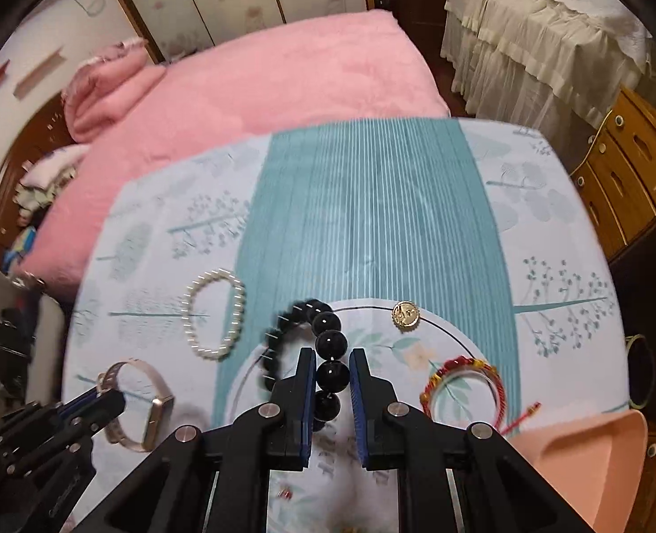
Q1. Which one is closer up, the point at column 278, row 357 or the point at column 382, row 424?
A1. the point at column 382, row 424

Q2. Relative to the camera, is the point at column 268, row 447 nearer than the point at column 228, row 318? Return a boolean.
A2. true

Q3. Which one's nearer, the point at column 542, row 260 or the point at column 303, row 183?
A3. the point at column 542, row 260

Q4. Please give distance of the point at column 268, row 447 from the point at column 228, row 318. Answer in inches.
A4. around 5.8 inches

